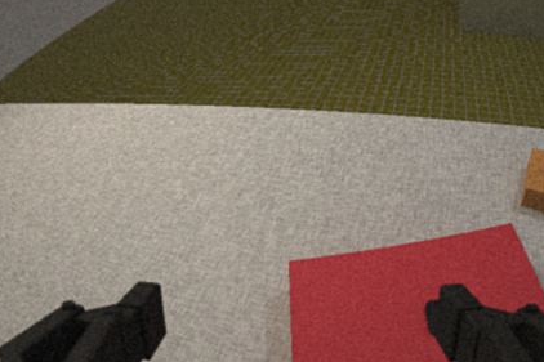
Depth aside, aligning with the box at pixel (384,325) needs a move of 55 mm right and 64 mm down.
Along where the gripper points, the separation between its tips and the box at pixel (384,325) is 100 mm.
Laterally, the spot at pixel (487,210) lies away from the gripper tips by 176 mm right.
